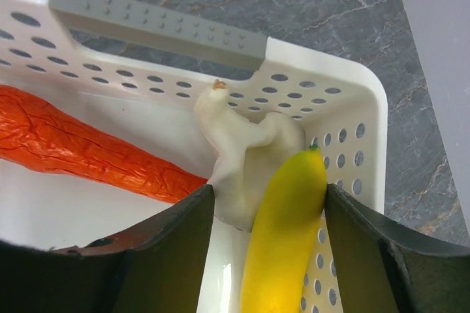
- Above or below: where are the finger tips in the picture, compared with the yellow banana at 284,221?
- Above
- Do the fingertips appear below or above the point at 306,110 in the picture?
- Below
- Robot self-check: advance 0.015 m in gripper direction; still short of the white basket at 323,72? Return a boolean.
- True
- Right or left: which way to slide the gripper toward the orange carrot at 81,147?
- Left
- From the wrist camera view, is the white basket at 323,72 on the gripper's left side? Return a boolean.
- False
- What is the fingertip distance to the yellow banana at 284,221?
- 0.020 m
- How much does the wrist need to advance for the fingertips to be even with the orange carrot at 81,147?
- 0.011 m
